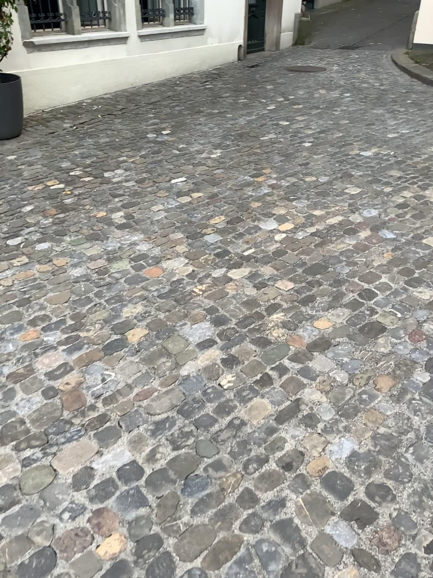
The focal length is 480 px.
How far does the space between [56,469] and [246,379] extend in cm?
79

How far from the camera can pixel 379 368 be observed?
2027 mm

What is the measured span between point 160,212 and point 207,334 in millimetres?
1369

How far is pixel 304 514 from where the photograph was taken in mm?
1480

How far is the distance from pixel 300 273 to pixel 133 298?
3.03ft

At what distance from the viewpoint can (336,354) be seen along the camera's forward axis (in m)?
2.10

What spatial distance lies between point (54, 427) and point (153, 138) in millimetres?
3668

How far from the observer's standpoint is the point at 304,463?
1640 mm

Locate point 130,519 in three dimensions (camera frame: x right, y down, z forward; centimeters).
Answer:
(-26, 73, 148)

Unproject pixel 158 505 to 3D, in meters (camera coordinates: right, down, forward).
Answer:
(-0.18, 0.71, 1.52)

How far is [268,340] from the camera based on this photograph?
7.15 ft

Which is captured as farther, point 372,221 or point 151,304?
point 372,221

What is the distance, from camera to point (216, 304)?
2.41m

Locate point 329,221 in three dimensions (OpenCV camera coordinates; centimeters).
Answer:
(76, -41, 320)

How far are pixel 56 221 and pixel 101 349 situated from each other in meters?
1.43

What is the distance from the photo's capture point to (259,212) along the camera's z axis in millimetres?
3318

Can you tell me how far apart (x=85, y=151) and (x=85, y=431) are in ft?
11.0

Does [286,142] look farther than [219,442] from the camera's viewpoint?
Yes

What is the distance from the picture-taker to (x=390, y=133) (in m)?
4.94

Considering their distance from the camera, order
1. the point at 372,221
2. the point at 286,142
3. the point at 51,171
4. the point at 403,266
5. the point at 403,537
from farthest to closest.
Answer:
1. the point at 286,142
2. the point at 51,171
3. the point at 372,221
4. the point at 403,266
5. the point at 403,537

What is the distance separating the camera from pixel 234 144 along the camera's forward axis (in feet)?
15.2

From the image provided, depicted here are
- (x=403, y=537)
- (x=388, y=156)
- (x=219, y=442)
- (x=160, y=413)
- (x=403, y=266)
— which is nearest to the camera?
(x=403, y=537)
